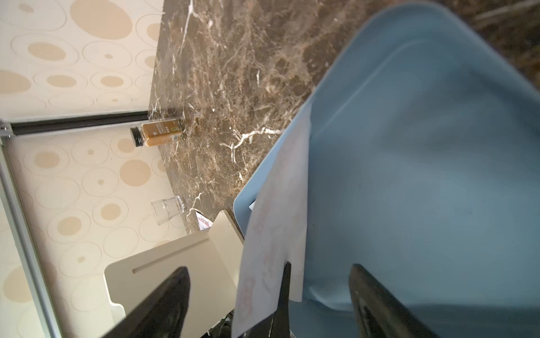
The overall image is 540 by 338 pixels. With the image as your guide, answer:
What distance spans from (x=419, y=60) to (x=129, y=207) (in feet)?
3.030

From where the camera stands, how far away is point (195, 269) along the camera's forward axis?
14.90 inches

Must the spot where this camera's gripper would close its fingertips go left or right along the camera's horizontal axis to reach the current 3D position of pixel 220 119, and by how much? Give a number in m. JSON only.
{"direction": "left", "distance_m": 0.083}

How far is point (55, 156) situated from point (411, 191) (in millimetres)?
997

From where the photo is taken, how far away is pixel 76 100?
2.012 feet

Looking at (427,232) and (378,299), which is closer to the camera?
(378,299)

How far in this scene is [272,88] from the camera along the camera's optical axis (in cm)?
21.5

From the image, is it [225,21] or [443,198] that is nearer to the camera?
[443,198]

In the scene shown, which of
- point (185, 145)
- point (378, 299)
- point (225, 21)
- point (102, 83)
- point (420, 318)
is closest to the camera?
point (378, 299)

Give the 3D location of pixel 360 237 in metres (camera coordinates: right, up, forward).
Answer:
(0.084, -0.060, 0.175)

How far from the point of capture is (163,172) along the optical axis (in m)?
0.838

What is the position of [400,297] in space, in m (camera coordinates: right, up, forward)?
(0.112, -0.102, 0.160)

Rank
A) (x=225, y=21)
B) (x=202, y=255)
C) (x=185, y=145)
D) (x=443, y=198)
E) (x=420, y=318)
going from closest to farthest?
(x=443, y=198)
(x=420, y=318)
(x=225, y=21)
(x=202, y=255)
(x=185, y=145)

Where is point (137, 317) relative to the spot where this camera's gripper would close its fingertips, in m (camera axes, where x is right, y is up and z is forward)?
(-0.045, 0.004, -0.031)

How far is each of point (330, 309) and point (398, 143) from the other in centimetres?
20.2

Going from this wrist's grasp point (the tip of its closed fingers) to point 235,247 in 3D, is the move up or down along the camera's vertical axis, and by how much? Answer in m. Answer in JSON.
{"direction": "down", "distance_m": 0.101}

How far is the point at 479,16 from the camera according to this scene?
0.310ft

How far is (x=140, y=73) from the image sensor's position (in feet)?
1.991

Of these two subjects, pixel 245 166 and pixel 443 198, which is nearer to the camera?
pixel 443 198

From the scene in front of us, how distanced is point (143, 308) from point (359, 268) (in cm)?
9.0

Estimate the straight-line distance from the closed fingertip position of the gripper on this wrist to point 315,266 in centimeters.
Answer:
15.9

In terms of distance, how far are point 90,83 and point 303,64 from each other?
2.331 ft

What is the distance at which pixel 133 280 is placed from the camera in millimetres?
311

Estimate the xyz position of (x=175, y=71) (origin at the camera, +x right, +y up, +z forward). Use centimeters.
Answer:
(-21.1, 20.2, 42.5)

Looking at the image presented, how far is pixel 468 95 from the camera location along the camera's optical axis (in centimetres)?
10.4

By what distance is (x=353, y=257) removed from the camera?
18.5 cm

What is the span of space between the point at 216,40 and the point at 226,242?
0.347 m
